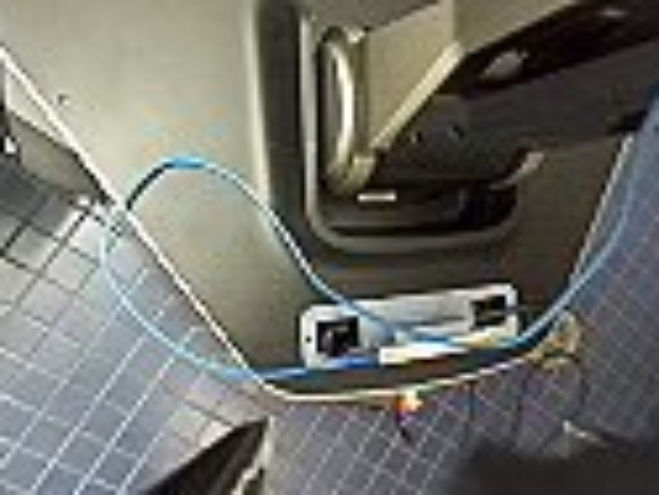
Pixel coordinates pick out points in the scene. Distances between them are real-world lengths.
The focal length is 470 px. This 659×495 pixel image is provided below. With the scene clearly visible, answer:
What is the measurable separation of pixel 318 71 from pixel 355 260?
157 millimetres

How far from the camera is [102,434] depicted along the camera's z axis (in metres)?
0.661

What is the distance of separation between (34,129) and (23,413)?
17.80 inches

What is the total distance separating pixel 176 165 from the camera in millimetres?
371

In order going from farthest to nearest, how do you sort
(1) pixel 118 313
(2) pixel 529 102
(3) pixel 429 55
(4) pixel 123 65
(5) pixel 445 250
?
(1) pixel 118 313
(5) pixel 445 250
(4) pixel 123 65
(3) pixel 429 55
(2) pixel 529 102

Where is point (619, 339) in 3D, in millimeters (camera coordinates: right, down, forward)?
(613, 195, 992)

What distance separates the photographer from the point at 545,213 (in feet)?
1.574

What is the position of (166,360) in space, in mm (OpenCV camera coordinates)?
(-239, 166, 684)

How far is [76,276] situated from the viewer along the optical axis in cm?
63.8

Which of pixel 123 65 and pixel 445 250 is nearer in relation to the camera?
pixel 123 65

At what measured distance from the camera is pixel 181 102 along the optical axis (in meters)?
0.375

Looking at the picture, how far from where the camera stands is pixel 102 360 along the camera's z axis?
0.656 m

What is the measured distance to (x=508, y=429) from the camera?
0.912m

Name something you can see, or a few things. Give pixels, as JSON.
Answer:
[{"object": "loose blue cable", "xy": [144, 318]}]

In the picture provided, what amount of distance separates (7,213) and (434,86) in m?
0.582

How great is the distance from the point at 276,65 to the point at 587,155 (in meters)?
0.338

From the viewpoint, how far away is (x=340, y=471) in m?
0.798

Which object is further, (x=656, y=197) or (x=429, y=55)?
(x=656, y=197)
